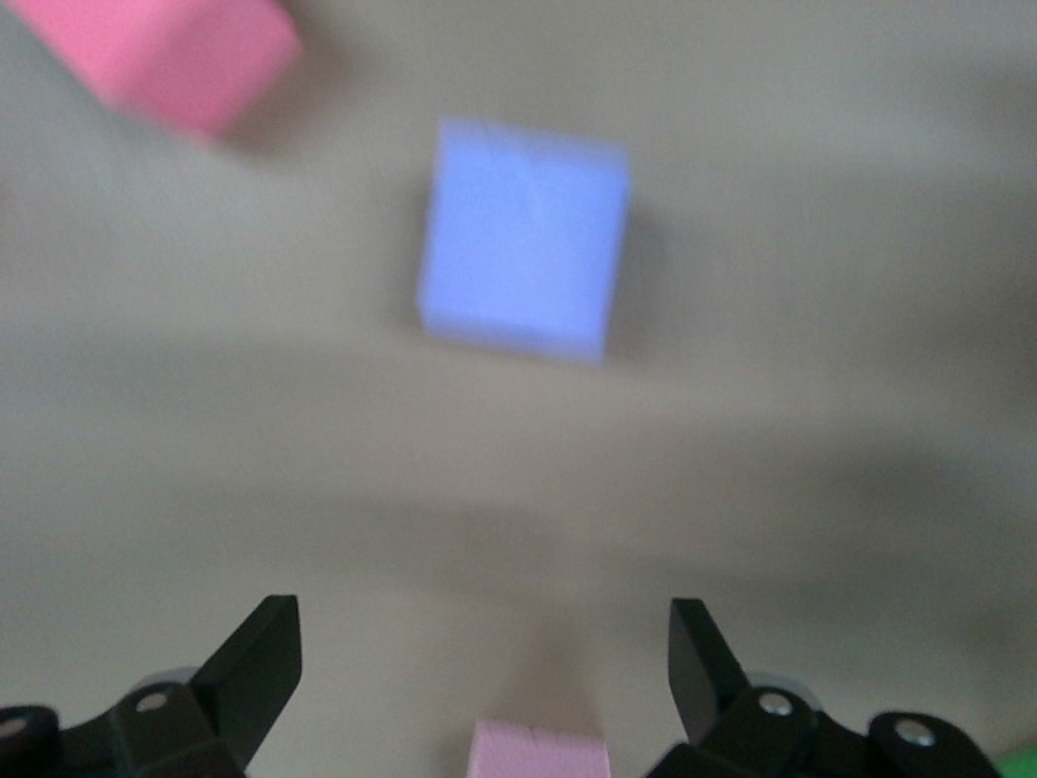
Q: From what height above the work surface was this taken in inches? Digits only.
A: 10.3
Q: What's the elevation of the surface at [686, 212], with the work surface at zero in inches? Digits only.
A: 0.0
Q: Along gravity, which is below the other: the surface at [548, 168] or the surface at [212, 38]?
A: surface at [212, 38]
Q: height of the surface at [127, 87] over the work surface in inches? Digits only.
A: 2.0
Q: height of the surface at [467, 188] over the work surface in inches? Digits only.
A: 2.4
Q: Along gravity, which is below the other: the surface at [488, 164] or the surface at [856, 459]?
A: surface at [856, 459]
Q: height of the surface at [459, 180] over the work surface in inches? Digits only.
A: 2.4
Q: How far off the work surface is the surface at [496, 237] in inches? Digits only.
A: 2.4
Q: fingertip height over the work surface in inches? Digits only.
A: 4.3
